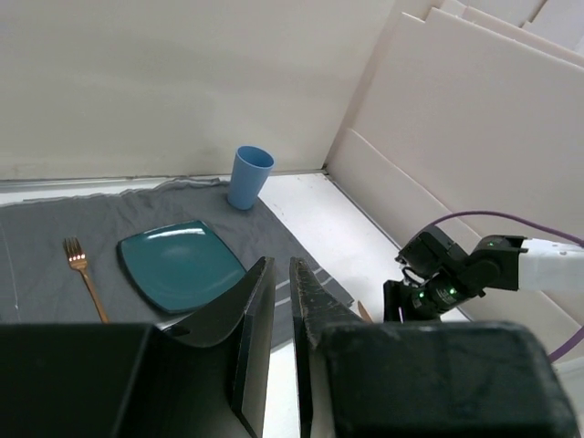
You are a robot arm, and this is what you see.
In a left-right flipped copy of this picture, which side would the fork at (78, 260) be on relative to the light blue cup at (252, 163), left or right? right
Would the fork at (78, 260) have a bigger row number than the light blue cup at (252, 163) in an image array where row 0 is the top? yes
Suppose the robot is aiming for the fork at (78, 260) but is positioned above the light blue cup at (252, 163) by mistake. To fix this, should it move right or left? left
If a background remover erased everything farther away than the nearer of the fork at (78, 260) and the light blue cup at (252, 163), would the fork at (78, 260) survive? yes
